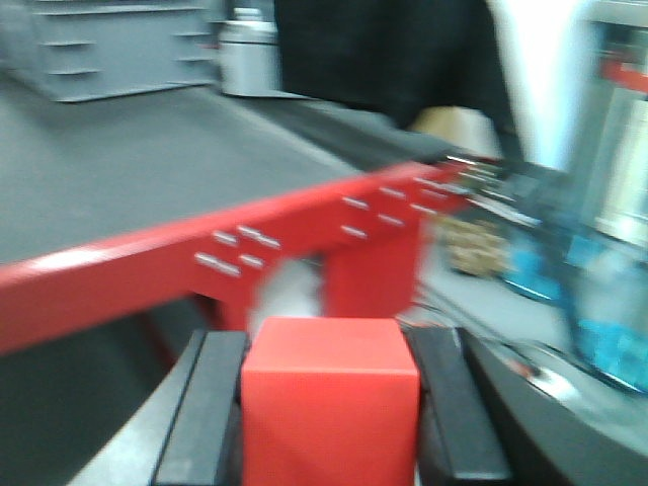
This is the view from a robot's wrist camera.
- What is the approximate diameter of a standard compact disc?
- A standard compact disc is approximately 12 centimetres in diameter.
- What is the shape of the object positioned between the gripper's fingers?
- A block with rounded edges.
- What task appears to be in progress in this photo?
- A gripper appears to be holding or grasping a red block.
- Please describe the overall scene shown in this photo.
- The photo shows a cluttered indoor space that resembles a workshop or laboratory, with a dark flat surface bordered by a red slotted frame. A grey container and a pale cylindrical object stand towards the back, while cables and assorted items are blurred on the right. In the foreground, dark gripper fingers are on either side of a red object.
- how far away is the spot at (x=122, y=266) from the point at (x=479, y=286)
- Around 68.4 inches, point to point.
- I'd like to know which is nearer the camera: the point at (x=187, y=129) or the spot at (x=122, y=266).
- The nearer one is the spot at (x=122, y=266).
